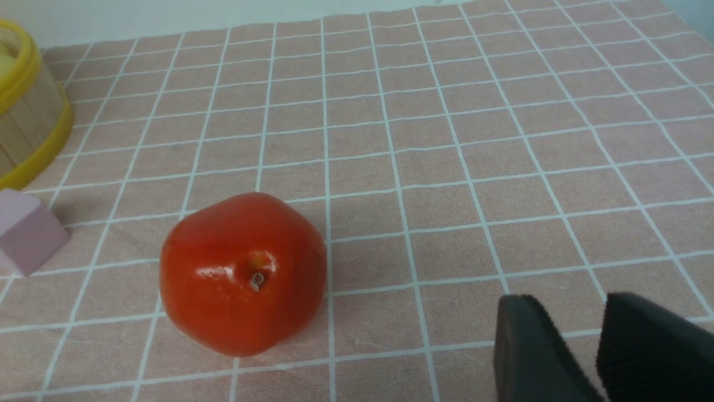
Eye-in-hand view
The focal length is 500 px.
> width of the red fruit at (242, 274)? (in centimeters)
Roughly 7.7 centimeters.
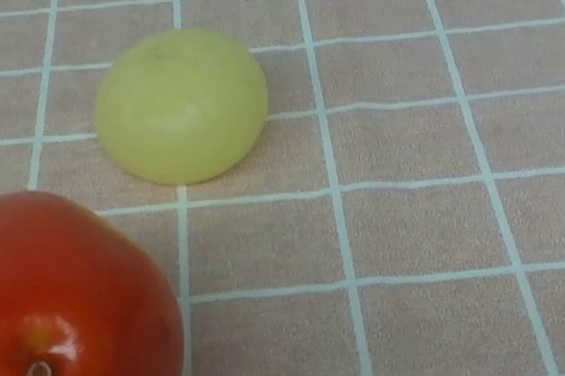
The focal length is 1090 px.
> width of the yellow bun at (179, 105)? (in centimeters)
Roughly 5.3 centimeters.
